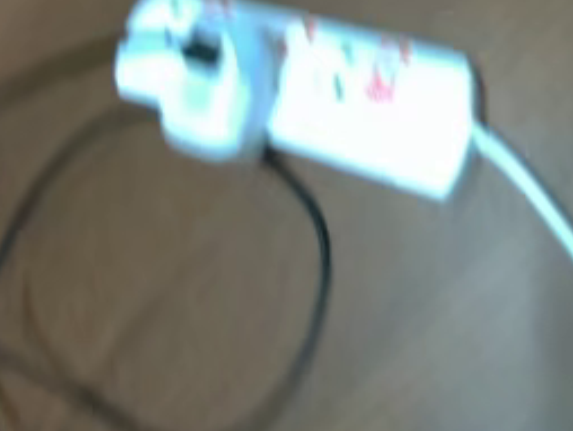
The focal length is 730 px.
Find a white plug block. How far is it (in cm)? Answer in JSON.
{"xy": [319, 86], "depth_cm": 37.2}
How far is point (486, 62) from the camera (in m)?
0.372
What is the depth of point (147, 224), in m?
0.430
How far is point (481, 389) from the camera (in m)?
0.362
